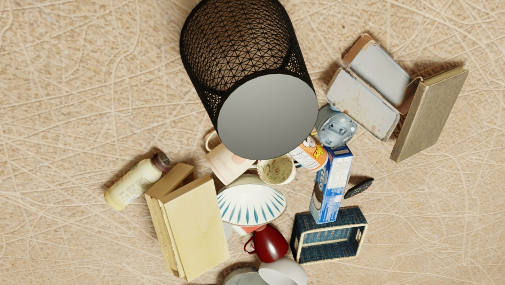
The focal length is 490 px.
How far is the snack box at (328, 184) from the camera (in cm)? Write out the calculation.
Edges: (341, 145), (318, 224)
Actual span ≈ 20.2 cm
Span in the image = √((341 − 318)² + (224 − 145)²) = 82 px
Distance = focal length × actual span ÷ span in the image = 490 × 20.2 ÷ 82 = 120.7 cm
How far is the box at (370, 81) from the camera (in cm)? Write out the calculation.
Edges: (341, 60), (409, 105)
Actual span ≈ 17.0 cm
Span in the image = √((409 − 341)² + (105 − 60)²) = 82 px
Distance = focal length × actual span ÷ span in the image = 490 × 17.0 ÷ 82 = 101.6 cm
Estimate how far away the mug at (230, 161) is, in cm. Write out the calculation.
Edges: (206, 135), (250, 168)
Actual span ≈ 11.9 cm
Span in the image = √((250 − 206)² + (168 − 135)²) = 55 px
Distance = focal length × actual span ÷ span in the image = 490 × 11.9 ÷ 55 = 106.0 cm
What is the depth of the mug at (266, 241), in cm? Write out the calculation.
Edges: (253, 233), (284, 256)
Actual span ≈ 10.3 cm
Span in the image = √((284 − 253)² + (256 − 233)²) = 39 px
Distance = focal length × actual span ÷ span in the image = 490 × 10.3 ÷ 39 = 129.4 cm
